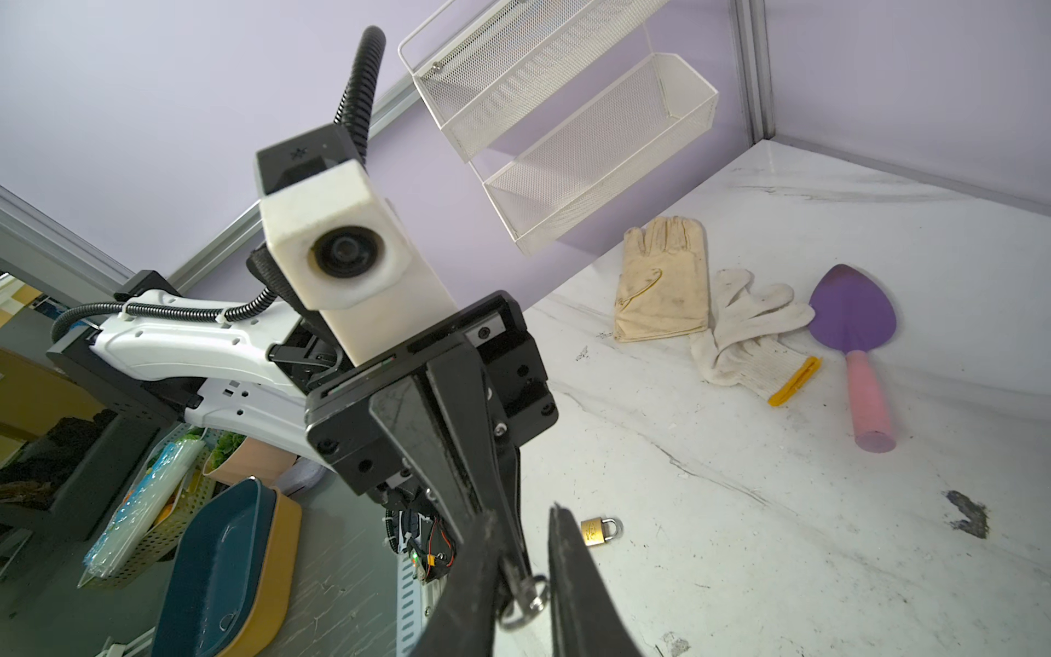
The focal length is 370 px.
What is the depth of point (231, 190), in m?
0.545
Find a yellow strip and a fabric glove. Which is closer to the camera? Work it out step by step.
Yellow strip: at (812, 366), depth ≈ 39.3 cm
Fabric glove: at (662, 290), depth ≈ 57.0 cm
Depths: 39.3 < 57.0
Closer to the camera: yellow strip
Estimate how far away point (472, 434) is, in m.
0.127
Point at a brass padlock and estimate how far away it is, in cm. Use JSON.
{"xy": [593, 528], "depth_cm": 40.7}
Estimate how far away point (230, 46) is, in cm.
46.2
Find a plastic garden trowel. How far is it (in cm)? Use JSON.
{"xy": [855, 322], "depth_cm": 39.6}
